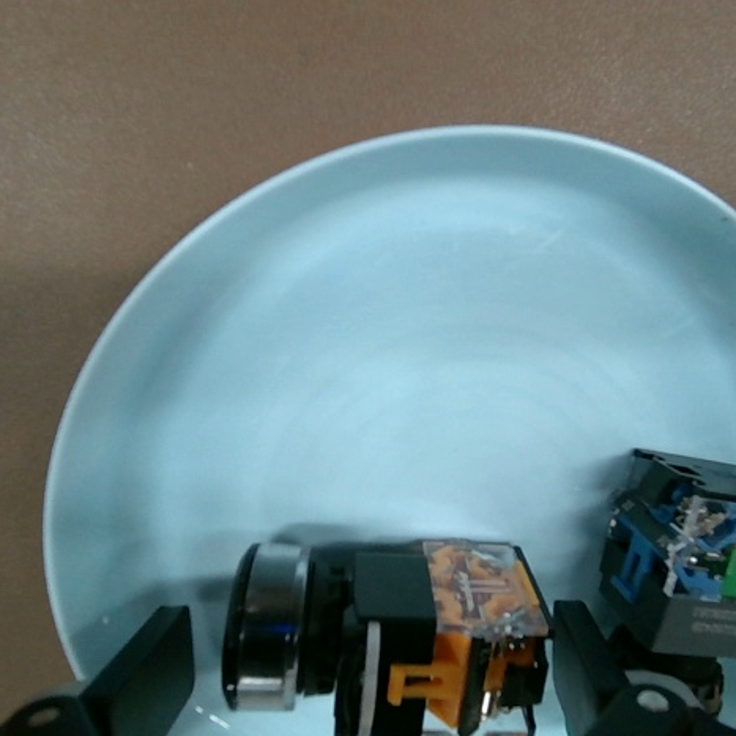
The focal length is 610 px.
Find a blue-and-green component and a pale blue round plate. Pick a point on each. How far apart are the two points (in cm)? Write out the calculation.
Blue-and-green component: pixel (711, 555), depth ≈ 13.3 cm
Pale blue round plate: pixel (426, 349), depth ≈ 14.3 cm
Offset in the image plane ≈ 7.8 cm
Depth offset = 14.3 - 13.3 = 1.0 cm
Distance = sqrt(offset in the image plane^2 + depth offset^2) = sqrt(7.8^2 + 1.0^2) = 7.9 cm
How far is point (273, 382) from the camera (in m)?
0.141
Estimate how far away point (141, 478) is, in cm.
13.9
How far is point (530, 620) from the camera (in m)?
0.127
